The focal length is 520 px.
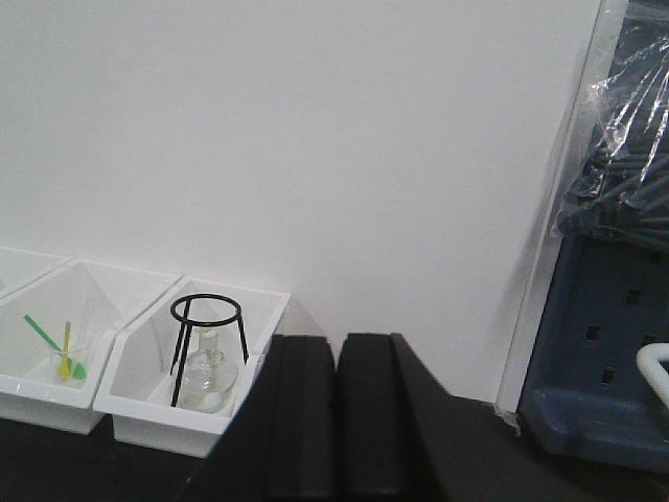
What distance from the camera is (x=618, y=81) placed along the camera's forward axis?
0.579m

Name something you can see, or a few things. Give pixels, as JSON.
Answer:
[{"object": "glass flask", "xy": [205, 382]}]

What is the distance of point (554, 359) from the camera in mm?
684

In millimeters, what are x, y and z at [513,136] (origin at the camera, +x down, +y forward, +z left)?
(-127, 647, -226)

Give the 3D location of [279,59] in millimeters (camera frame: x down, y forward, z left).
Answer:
(-224, 647, 67)

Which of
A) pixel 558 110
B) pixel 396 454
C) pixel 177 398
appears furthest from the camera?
pixel 558 110

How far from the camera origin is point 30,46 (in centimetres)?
67.4

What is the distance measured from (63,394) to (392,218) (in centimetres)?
43.2

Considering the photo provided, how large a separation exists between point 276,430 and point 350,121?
0.606 metres

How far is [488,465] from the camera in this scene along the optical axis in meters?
0.071

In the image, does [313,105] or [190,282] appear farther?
[190,282]

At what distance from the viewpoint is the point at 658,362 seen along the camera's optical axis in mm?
502

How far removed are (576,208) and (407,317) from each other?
0.879 feet

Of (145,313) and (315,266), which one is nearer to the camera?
(145,313)

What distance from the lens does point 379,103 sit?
0.650 metres

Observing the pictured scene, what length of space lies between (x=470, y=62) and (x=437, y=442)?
2.040ft

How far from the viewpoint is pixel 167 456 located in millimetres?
559

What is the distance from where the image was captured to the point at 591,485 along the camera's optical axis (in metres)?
0.599
